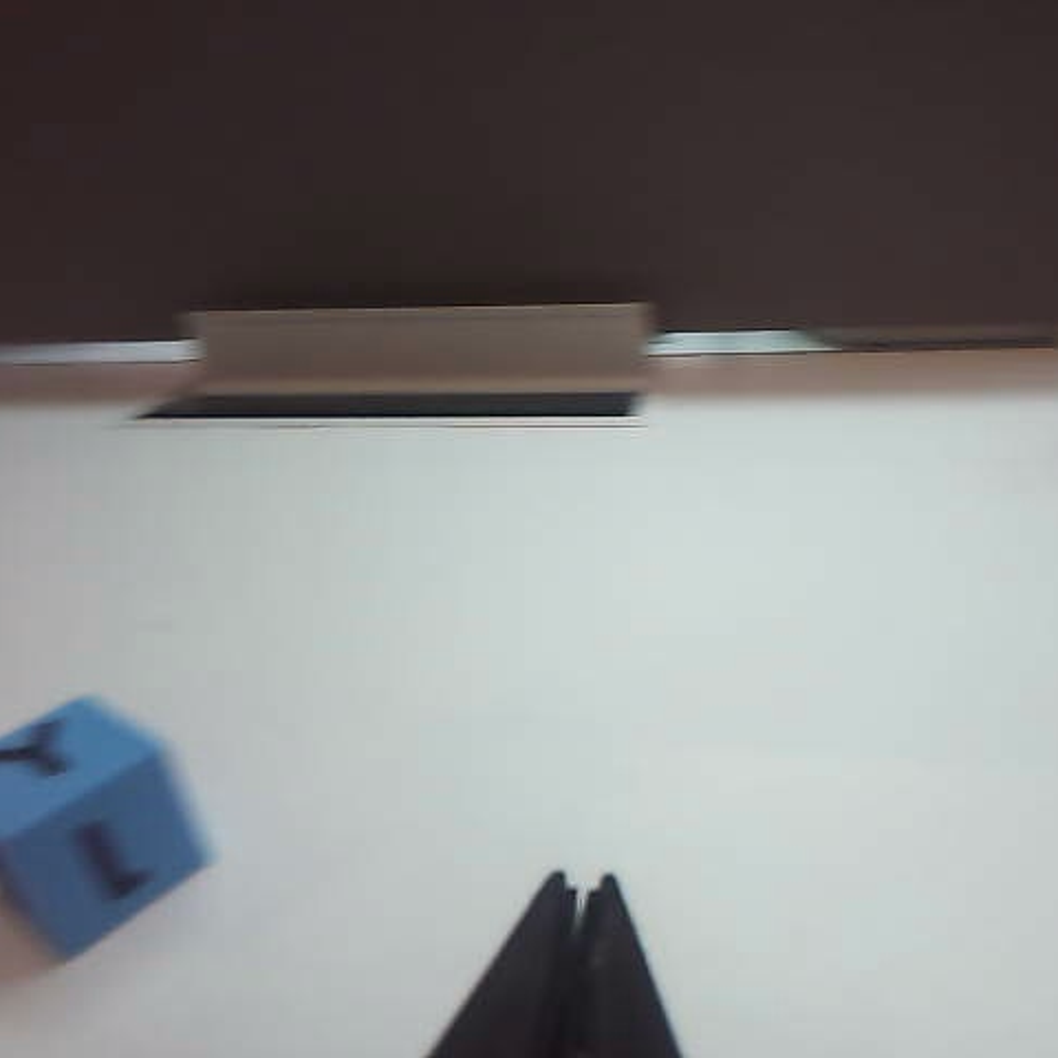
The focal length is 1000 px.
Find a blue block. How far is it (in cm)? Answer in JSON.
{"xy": [82, 823], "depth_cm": 29.0}
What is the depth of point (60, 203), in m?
0.796
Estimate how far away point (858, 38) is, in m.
0.658
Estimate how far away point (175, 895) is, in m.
0.319
